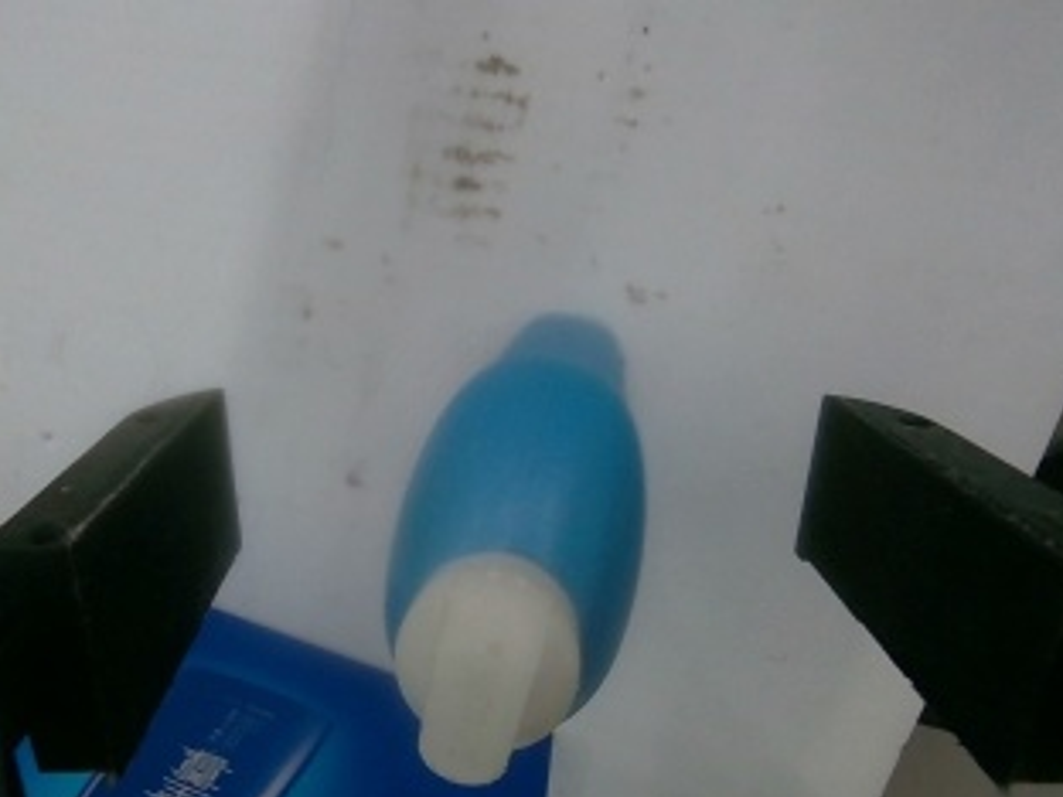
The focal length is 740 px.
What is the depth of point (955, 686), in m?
0.077
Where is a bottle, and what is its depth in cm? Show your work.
Location: (519, 529)
Edges: (401, 527), (635, 573)
Apparent size = √((635 − 401)² + (573 − 527)²) = 238 px
Actual size ≈ 4.9 cm
Distance from the camera = focal length × actual size / apparent size = 740 × 4.9 / 238 = 15.2 cm
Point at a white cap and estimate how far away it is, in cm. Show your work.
Location: (488, 652)
Edges: (458, 560), (517, 745)
Apparent size = √((517 − 458)² + (745 − 560)²) = 194 px
Actual size ≈ 3.2 cm
Distance from the camera = focal length × actual size / apparent size = 740 × 3.2 / 194 = 12.2 cm
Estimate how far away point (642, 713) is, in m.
0.325
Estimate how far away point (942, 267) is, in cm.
26.9
